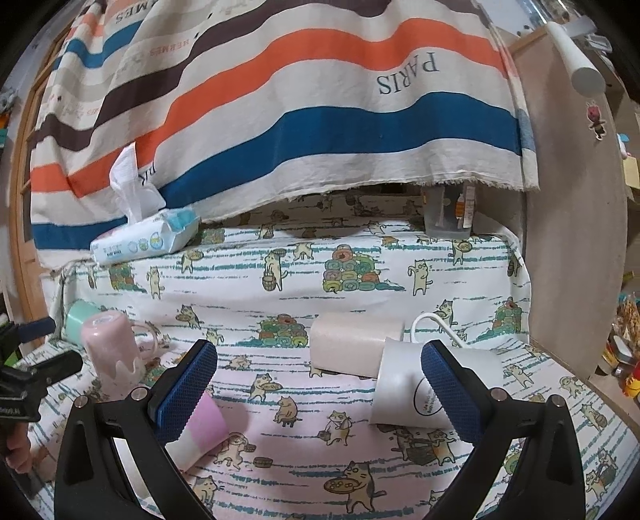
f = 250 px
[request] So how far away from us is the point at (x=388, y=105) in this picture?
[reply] Its depth is about 29.7 centimeters.
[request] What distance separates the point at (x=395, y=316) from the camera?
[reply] About 33.3 centimeters from the camera.
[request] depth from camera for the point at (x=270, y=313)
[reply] It's 33.6 centimeters away.
